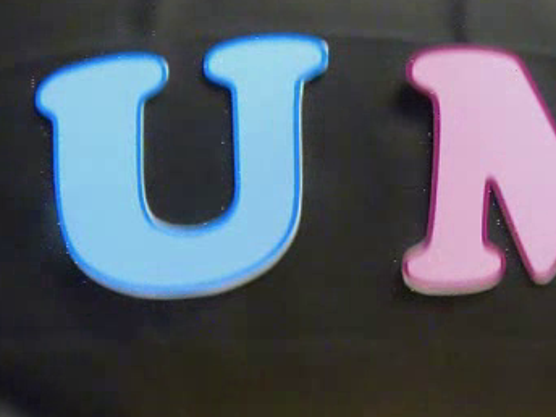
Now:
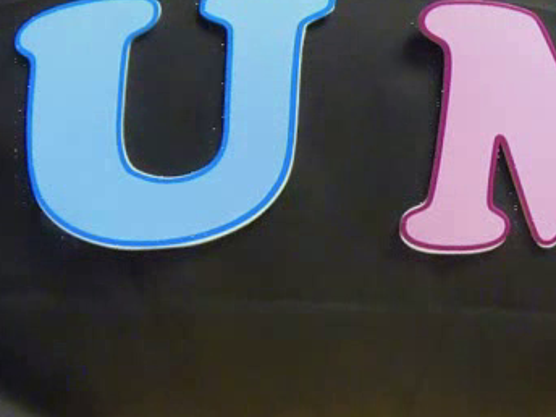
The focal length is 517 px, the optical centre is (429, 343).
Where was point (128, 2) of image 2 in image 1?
[136, 63]
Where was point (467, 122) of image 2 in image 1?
[459, 166]
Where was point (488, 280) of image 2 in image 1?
[489, 313]
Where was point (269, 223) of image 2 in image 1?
[282, 269]
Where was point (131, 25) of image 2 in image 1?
[142, 86]
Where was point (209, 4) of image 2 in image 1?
[212, 64]
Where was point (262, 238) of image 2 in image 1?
[275, 280]
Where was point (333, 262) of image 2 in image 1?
[343, 302]
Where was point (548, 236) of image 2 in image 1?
[543, 270]
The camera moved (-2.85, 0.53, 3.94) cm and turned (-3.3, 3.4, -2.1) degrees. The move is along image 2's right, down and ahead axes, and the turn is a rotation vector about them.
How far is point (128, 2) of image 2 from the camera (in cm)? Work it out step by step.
Same point in image 1: (136, 63)
Lens distortion: too large to triangulate
Depth by eye ≈ 33.0 cm
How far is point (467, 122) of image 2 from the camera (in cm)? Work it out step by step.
Same point in image 1: (459, 166)
Lens distortion: too large to triangulate
Depth by eye ≈ 47.2 cm
